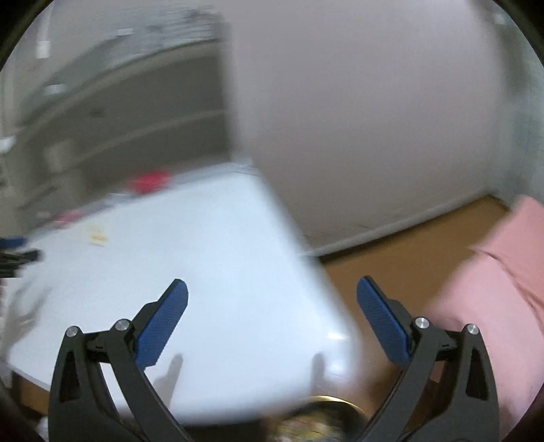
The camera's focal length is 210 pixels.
From the look of it, point (404,117) is 0.68 m from the camera.
From the look of it, point (220,141) is 0.57 m from the camera.
From the look of it, point (191,184) is 0.40 m from the camera.
